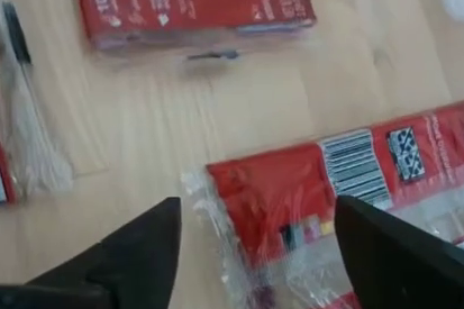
how far is the hand from the reverse-side-up bag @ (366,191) at the finger tips
=> 0.065 m
